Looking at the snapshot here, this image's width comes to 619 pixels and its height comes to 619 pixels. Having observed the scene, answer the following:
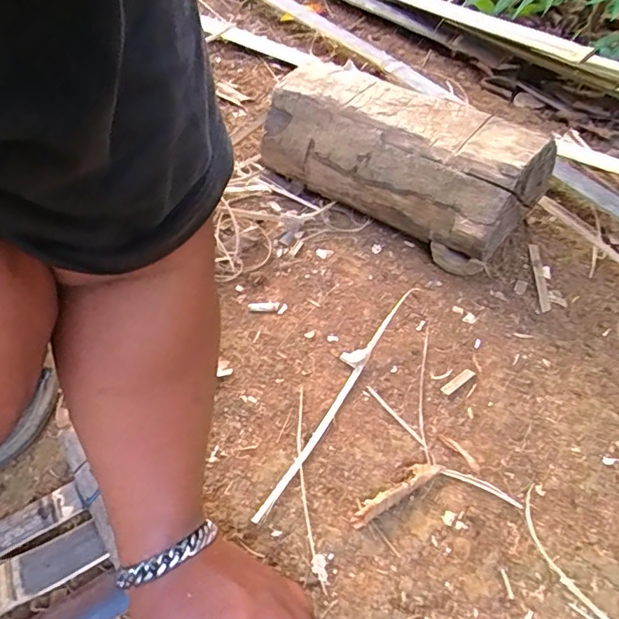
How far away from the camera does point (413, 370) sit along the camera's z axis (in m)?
0.472

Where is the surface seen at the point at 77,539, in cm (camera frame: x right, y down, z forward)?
(-17.5, 17.4, 38.4)

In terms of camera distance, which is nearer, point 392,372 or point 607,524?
point 607,524

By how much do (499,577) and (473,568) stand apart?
0.019 metres

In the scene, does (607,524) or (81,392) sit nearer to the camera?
(81,392)

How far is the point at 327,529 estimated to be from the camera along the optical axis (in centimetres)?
39.4

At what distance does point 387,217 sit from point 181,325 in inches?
13.96

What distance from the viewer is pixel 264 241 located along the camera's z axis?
1.902 feet

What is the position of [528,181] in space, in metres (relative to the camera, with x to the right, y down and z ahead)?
(0.207, -0.122, 0.481)

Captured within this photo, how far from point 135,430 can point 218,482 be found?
167 mm

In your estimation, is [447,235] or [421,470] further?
[447,235]

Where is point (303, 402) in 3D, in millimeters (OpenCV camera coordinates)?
(-5, 84, 459)

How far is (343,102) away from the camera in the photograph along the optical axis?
21.25 inches

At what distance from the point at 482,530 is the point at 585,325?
241 millimetres

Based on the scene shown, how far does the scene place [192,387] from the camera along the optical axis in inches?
11.10

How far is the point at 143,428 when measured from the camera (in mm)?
275

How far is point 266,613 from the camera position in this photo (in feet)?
0.986

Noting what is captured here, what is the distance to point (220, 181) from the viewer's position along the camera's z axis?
0.763ft

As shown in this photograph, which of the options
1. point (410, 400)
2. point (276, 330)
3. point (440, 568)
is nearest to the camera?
point (440, 568)

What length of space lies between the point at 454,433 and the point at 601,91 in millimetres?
687

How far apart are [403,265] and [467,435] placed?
0.644ft

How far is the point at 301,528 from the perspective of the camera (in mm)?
394

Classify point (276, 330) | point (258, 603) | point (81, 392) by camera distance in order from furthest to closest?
point (276, 330)
point (258, 603)
point (81, 392)
